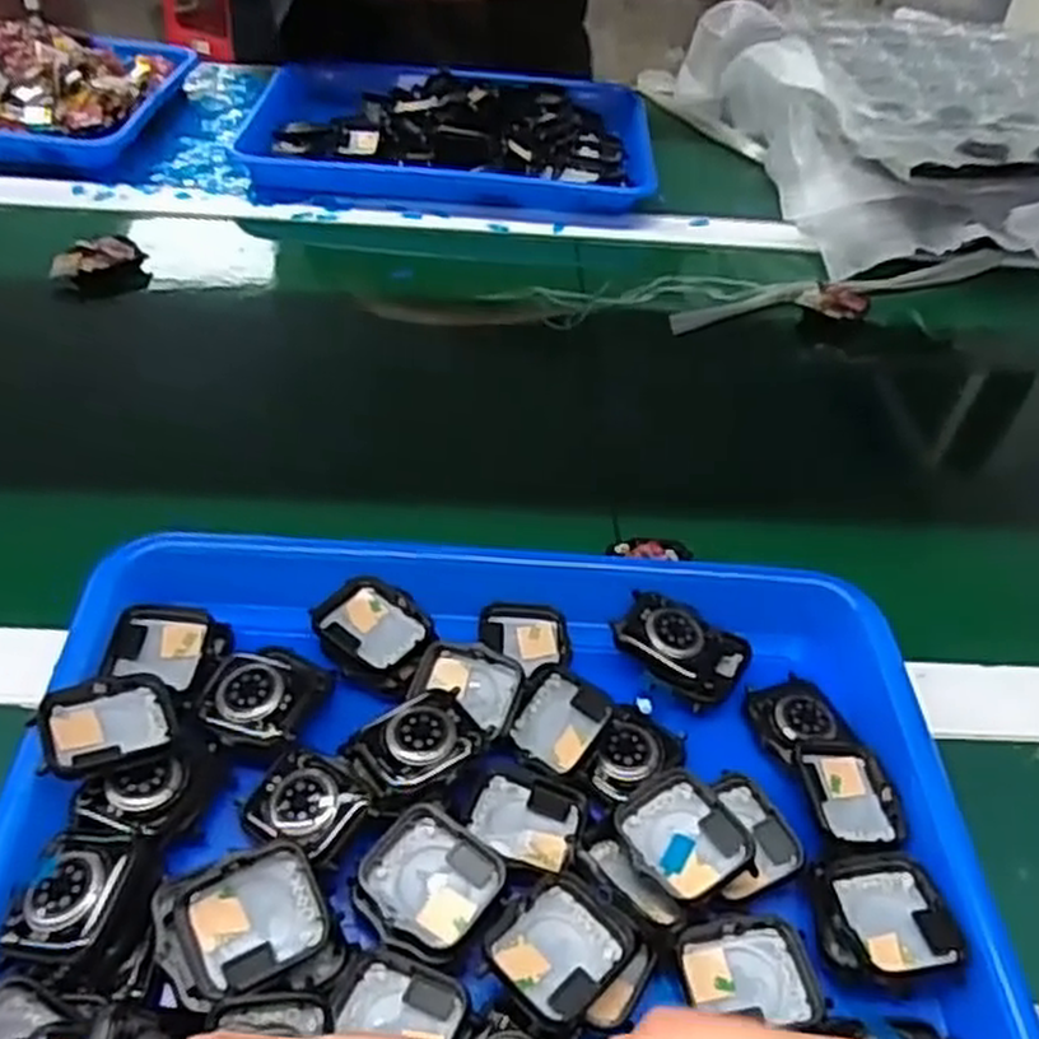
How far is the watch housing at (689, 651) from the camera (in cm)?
39.8
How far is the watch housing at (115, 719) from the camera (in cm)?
33.8
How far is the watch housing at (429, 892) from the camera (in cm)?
31.8
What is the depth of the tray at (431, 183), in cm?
79.7
